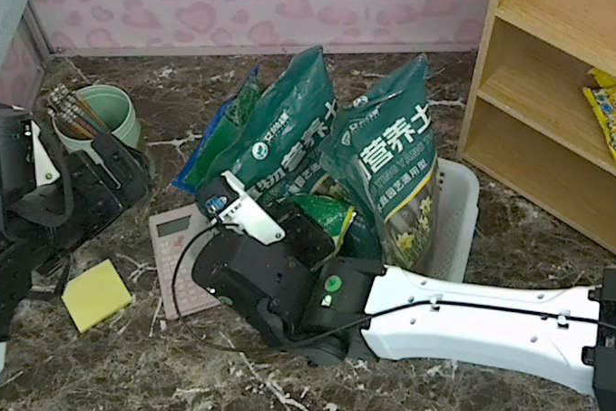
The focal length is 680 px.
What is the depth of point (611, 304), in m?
0.481
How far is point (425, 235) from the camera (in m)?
0.842
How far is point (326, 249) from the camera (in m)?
0.721
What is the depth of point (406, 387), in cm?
85.5
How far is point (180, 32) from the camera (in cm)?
124.4
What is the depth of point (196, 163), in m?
0.792
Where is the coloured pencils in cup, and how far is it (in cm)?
(78, 116), 93.3 cm
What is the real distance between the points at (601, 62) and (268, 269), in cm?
44.8
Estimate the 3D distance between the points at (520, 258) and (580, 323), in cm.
50.5
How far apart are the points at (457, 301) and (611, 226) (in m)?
0.552
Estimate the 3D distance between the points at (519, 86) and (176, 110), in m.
0.566
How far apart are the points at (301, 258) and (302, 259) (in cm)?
0.1
